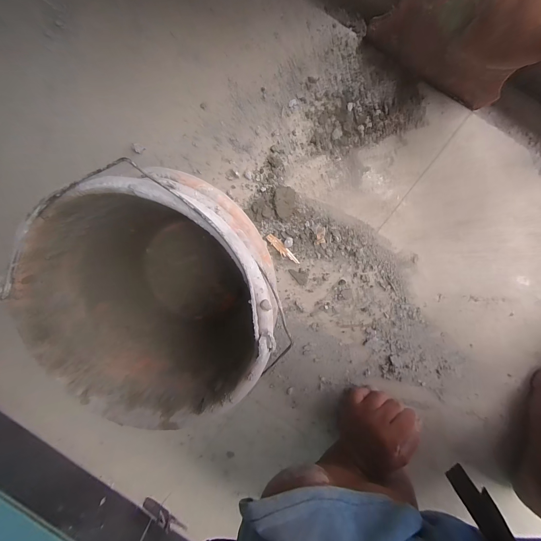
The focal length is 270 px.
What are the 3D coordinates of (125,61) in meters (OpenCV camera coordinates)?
(-0.219, -0.315, 0.383)

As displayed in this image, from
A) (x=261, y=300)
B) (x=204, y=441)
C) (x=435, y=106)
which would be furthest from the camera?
(x=204, y=441)

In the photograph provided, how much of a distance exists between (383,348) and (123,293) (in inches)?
15.89

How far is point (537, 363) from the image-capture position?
0.419m

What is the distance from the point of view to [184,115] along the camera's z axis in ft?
1.268

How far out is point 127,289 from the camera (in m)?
0.361

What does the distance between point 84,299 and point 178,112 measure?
293 mm

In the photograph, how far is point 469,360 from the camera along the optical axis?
43.3cm

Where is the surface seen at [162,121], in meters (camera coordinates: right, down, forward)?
(-0.166, -0.228, 0.393)

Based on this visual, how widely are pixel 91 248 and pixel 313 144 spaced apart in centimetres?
31.9

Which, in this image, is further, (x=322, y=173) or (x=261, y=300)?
(x=322, y=173)

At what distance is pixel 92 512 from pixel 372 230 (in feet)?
2.547

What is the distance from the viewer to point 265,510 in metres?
0.209

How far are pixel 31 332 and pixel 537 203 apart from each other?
0.625 metres

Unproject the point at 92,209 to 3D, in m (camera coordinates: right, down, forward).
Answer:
(-0.167, -0.058, 0.243)

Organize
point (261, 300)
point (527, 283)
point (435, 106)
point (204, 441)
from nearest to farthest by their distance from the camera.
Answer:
point (261, 300)
point (435, 106)
point (527, 283)
point (204, 441)

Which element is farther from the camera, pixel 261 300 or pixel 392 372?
pixel 392 372

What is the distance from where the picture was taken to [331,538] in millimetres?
194

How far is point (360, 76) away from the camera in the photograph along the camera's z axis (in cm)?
34.8

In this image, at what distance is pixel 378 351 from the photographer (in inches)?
17.63

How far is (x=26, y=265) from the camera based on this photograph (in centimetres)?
24.0

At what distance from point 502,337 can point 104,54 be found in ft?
2.417

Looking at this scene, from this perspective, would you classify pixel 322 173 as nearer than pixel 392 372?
Yes
